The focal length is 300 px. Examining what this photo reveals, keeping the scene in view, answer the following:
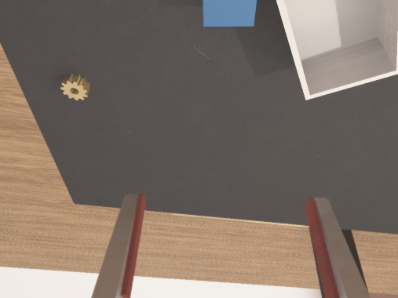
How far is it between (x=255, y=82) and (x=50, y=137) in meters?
0.335

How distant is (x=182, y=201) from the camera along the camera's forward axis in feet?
2.130

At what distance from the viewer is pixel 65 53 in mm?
346

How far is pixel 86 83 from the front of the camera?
0.379 metres

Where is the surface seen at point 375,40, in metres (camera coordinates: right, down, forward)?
(0.186, -0.113, 0.303)

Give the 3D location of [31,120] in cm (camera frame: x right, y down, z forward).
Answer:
(-86.8, -14.9, 155.3)

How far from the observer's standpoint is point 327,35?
306 millimetres

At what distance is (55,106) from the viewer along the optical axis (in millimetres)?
422

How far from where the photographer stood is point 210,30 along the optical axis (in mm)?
312

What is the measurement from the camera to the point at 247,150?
48.5 cm

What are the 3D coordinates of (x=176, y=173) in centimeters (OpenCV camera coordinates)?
(-4.2, 4.5, 55.4)

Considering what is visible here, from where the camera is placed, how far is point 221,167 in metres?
0.531

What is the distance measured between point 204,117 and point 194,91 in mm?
52

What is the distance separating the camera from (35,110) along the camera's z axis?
0.429m
